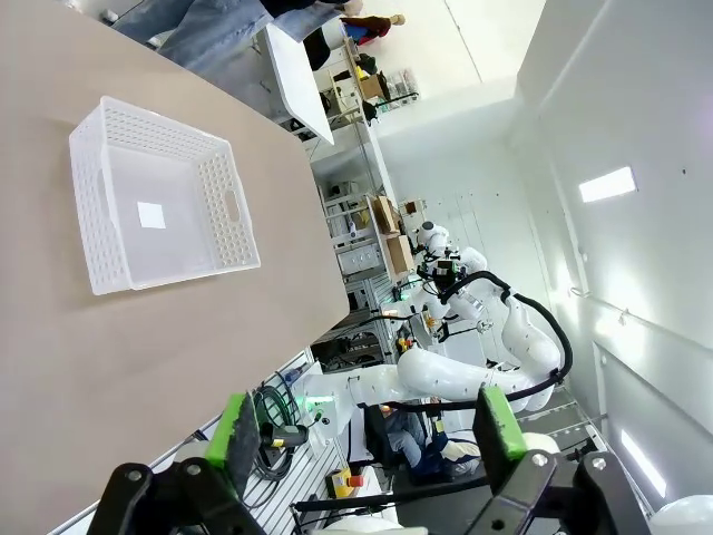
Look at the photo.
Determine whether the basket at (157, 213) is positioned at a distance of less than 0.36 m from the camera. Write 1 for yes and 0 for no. 0
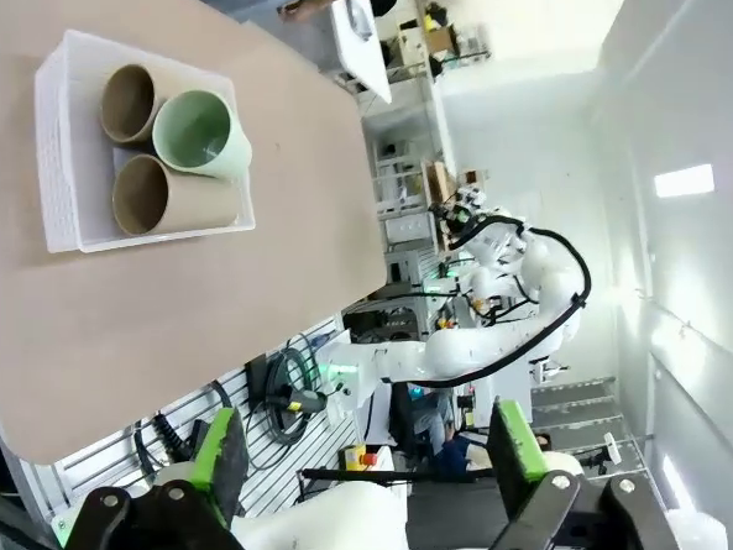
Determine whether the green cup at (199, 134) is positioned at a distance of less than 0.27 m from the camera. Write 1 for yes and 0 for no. 0
